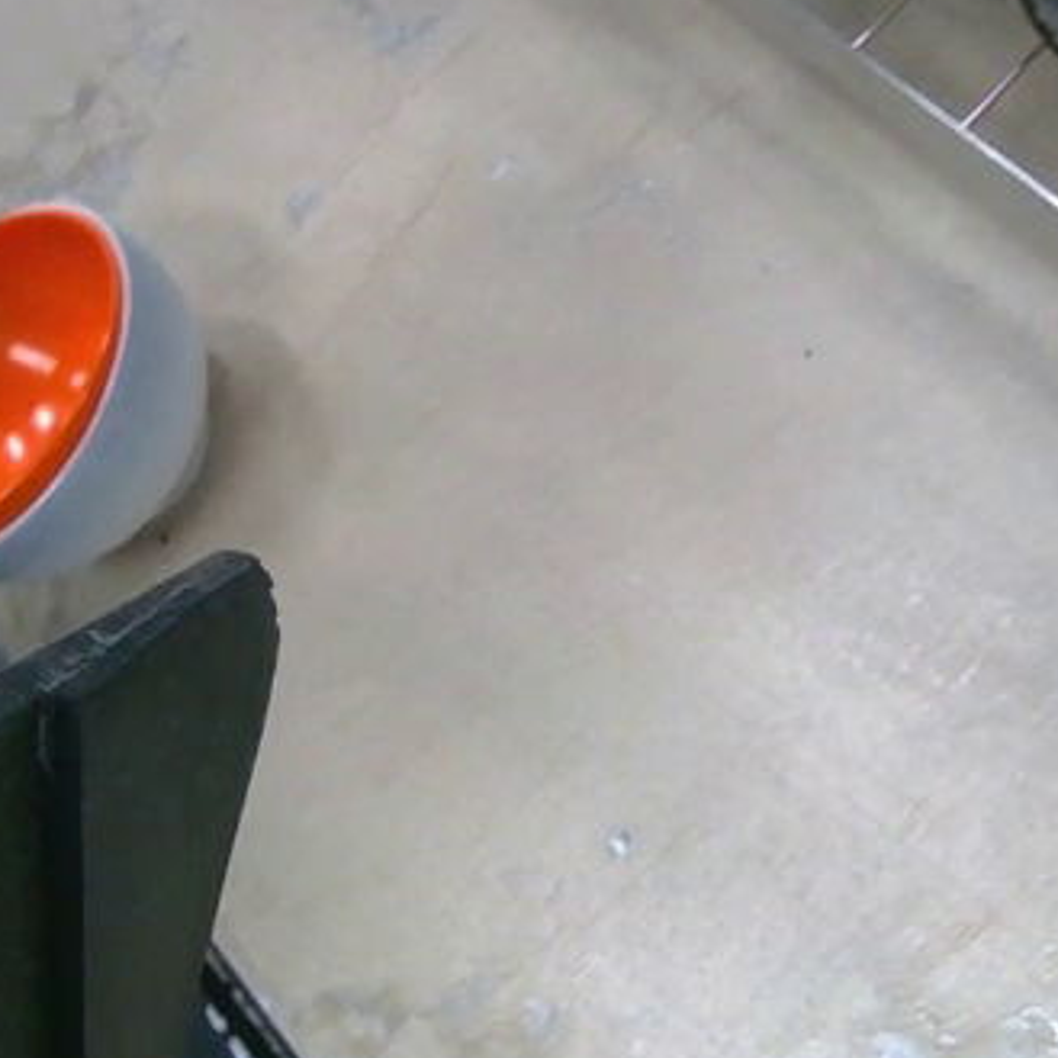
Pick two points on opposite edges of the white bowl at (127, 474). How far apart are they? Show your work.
True span ≈ 9.6 cm
Edges: (6, 580), (178, 290)
Span in pixels = sqrt((178 - 6)^2 + (580 - 290)^2) = 337 px
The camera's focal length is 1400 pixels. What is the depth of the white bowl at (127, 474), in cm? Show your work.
Depth = focal length * true span / span in pixels = 1400 * 9.6 / 337 = 39.9 cm
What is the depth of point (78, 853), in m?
0.102
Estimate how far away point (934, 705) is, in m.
0.311
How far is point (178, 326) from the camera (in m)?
0.414
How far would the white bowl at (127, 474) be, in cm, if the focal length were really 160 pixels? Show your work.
Depth = focal length * true span / span in pixels = 160 * 9.6 / 337 = 4.6 cm
